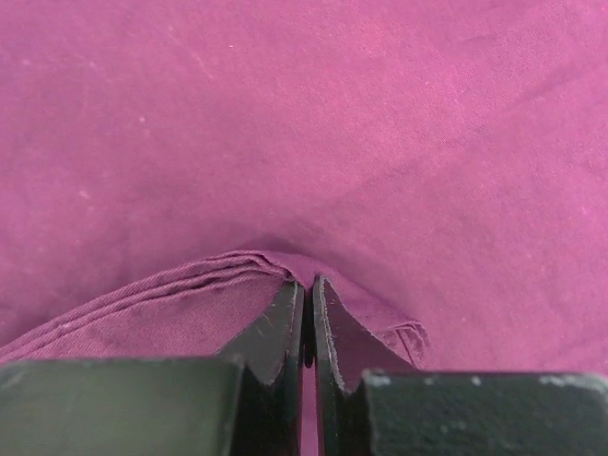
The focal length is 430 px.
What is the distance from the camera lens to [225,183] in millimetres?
180

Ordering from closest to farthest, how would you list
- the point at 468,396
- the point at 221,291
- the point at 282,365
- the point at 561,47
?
the point at 468,396
the point at 282,365
the point at 221,291
the point at 561,47

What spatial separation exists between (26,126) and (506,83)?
0.201 meters

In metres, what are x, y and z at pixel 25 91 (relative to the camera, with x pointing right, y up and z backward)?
(-0.108, 0.053, -0.168)

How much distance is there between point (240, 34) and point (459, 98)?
0.097 m

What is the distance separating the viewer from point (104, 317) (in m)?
0.169

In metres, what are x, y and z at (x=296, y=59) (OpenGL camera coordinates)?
(-0.003, 0.069, -0.178)

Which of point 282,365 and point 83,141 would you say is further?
point 83,141

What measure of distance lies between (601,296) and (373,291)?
11.6 cm

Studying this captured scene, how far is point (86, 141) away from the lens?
0.173 meters

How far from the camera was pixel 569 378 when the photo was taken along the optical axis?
3.2 cm

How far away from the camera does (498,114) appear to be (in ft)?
0.622

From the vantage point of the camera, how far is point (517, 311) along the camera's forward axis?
20.1 cm

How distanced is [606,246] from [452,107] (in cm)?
10.3

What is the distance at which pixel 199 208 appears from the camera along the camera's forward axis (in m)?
0.180

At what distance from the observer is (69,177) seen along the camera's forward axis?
17.3cm

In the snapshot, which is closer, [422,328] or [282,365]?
[282,365]

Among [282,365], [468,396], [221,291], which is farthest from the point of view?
[221,291]

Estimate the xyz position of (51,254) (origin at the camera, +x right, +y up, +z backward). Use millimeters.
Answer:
(-103, -11, -176)

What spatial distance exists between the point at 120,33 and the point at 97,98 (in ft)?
0.089

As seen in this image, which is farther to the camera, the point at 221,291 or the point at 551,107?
the point at 551,107

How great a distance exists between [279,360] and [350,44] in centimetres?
14.5

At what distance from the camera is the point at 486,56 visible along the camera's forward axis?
7.34 inches
